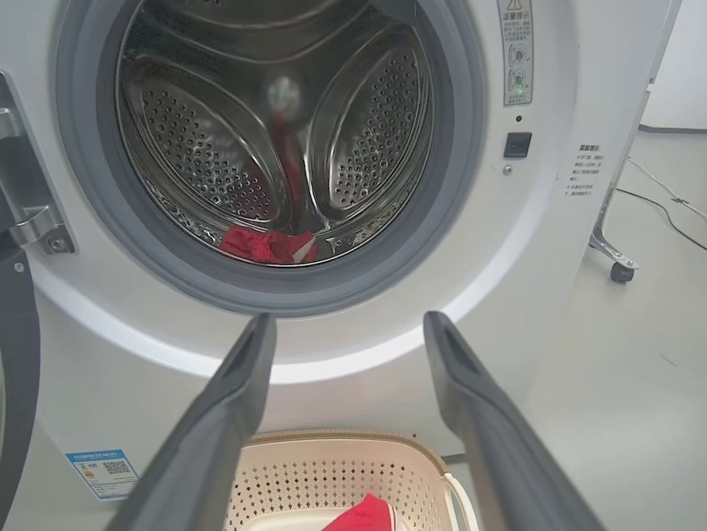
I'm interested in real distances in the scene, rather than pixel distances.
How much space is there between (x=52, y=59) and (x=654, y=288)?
120.1cm

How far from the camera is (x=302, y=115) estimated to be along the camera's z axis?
0.523 meters

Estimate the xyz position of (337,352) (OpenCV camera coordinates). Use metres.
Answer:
(-0.016, 0.090, 0.389)

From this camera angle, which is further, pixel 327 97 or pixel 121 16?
pixel 327 97

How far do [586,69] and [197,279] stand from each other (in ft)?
1.134

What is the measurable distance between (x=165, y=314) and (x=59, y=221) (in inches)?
4.48

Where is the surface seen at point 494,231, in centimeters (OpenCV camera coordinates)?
(12.8, -3.0, 34.4)

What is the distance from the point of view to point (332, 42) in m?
0.455

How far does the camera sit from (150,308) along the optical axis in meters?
0.333

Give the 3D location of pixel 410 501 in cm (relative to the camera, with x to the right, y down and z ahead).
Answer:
(6.3, 26.3, 42.1)

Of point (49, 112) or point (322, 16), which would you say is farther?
point (322, 16)

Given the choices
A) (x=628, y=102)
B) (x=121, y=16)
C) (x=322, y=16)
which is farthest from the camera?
(x=322, y=16)

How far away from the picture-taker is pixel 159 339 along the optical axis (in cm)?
34.8

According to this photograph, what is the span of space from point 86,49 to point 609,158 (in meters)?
0.393

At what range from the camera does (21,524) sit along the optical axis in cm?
43.6

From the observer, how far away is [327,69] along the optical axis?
18.89 inches

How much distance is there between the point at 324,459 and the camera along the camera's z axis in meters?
0.420

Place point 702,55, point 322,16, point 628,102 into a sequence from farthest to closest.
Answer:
point 702,55 > point 322,16 > point 628,102

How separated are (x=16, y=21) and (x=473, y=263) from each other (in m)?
0.384

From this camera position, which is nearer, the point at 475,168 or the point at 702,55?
the point at 475,168

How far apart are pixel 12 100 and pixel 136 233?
118mm

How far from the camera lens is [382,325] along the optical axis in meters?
0.381

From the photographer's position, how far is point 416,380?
1.336ft
